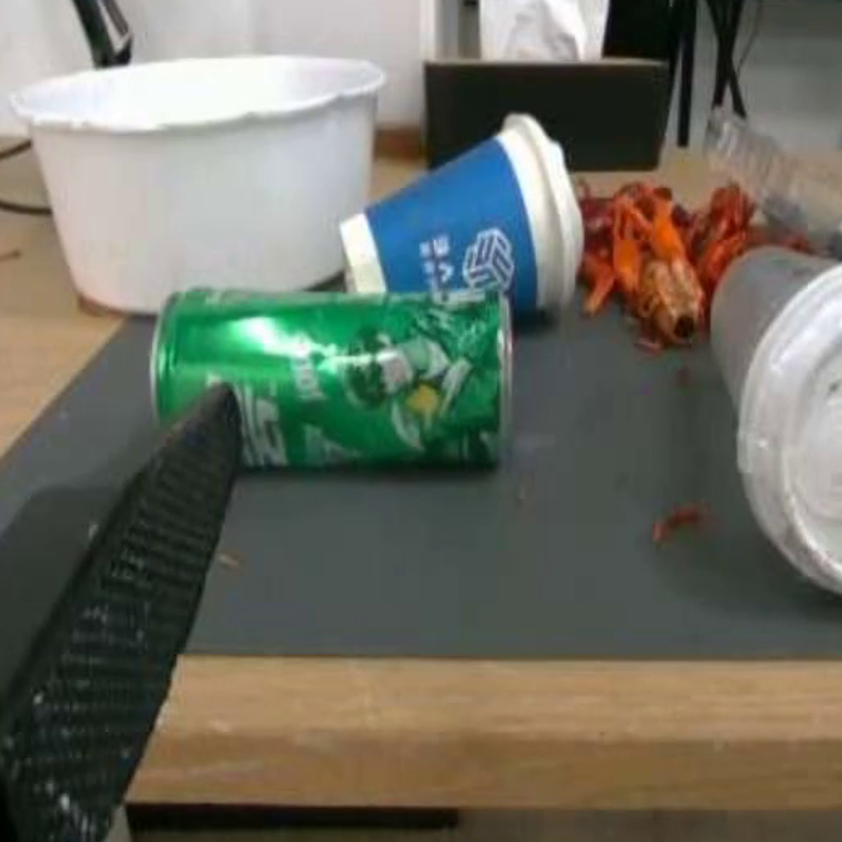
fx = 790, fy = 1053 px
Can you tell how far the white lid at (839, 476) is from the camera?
0.250 m.

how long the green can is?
0.142 m.

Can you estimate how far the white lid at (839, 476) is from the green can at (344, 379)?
0.179 m.

